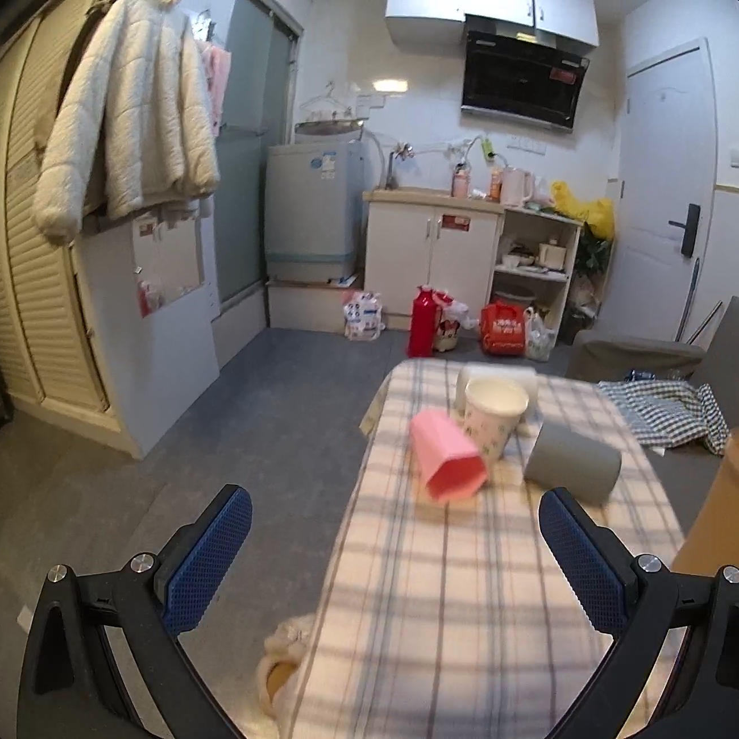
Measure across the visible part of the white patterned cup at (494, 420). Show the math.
Physical size ≈ 6.0 cm
Edge pixels: (465, 405), (513, 430)
Apparent size = √((513 − 465)² + (430 − 405)²) = 54 px
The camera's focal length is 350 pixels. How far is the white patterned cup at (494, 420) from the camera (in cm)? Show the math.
Distance = focal length × physical size ÷ apparent size = 350 × 6.0 ÷ 54 = 38.9 cm
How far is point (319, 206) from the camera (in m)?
1.627
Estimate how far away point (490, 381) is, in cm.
41.2
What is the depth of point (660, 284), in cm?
131.4
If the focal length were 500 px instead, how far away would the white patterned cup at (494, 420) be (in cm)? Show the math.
Distance = focal length × physical size ÷ apparent size = 500 × 6.0 ÷ 54 = 55.6 cm
